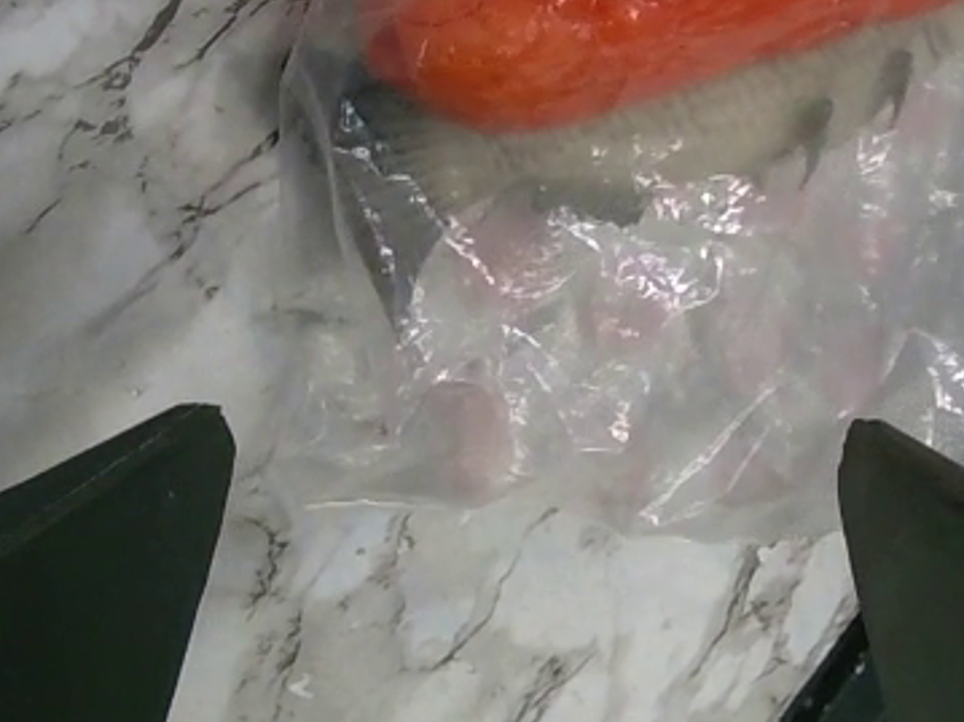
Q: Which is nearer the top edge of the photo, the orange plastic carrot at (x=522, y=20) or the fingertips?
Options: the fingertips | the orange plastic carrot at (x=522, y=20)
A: the orange plastic carrot at (x=522, y=20)
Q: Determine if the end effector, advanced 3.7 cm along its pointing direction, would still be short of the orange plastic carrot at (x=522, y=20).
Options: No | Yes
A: Yes
